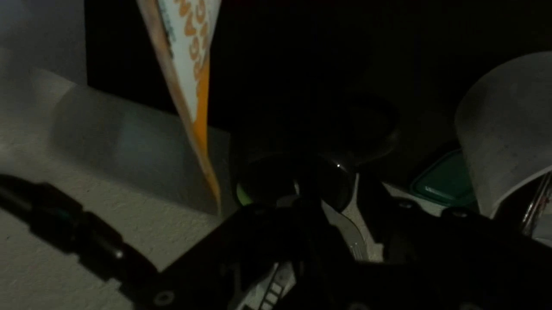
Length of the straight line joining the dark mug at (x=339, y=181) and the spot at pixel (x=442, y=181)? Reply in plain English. roughly 22.3 cm
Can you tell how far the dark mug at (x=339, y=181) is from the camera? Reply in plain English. 20.0 cm.
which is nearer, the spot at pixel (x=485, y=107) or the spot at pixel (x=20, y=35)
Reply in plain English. Should be the spot at pixel (x=485, y=107).
